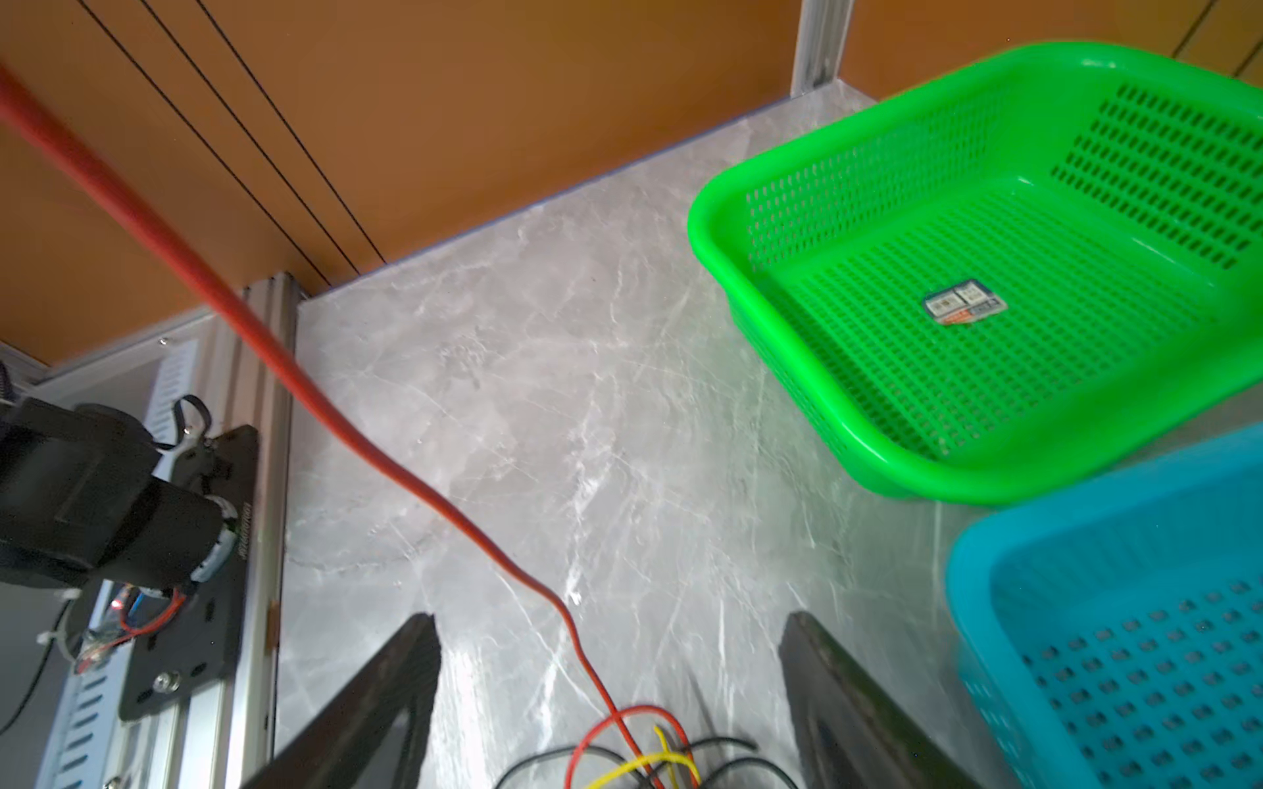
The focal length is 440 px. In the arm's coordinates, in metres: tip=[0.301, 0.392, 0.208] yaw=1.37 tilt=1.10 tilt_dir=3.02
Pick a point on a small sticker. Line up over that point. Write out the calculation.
Small sticker: at (967, 302)
Spot straight below the gripper: (670, 699)
Error right in the picture ≈ 0.253 m
Error up in the picture ≈ 0.248 m
Picture right, in the arm's axes = (cos(yaw), sin(yaw)) = (cos(1.37), sin(1.37)) = (0.199, 0.980)
Picture up, in the arm's axes = (-sin(yaw), cos(yaw)) = (-0.980, 0.199)
Move = error right × picture right + error up × picture up = 0.253 × (0.199, 0.980) + 0.248 × (-0.980, 0.199) = (-0.193, 0.297) m
Target = tip + move = (0.301, 0.392) + (-0.193, 0.297) = (0.108, 0.689) m
Length of the move = √((-0.193)² + 0.297²) = 0.354 m
Already lined up (within 0.02 m)? 0.354 ≥ 0.02, so no
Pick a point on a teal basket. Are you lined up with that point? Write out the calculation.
Teal basket: at (1107, 584)
Spot straight below the gripper: (670, 699)
Error right in the picture ≈ 0.234 m
Error up in the picture ≈ 0.047 m
Picture right, in the arm's axes = (cos(yaw), sin(yaw)) = (cos(1.37), sin(1.37)) = (0.199, 0.980)
Picture up, in the arm's axes = (-sin(yaw), cos(yaw)) = (-0.980, 0.199)
Move = error right × picture right + error up × picture up = 0.234 × (0.199, 0.980) + 0.047 × (-0.980, 0.199) = (0.001, 0.239) m
Target = tip + move = (0.301, 0.392) + (0.001, 0.239) = (0.302, 0.631) m
Length of the move = √(0.001² + 0.239²) = 0.239 m
Lined up (within 0.02 m)? 0.239 ≥ 0.02, so no
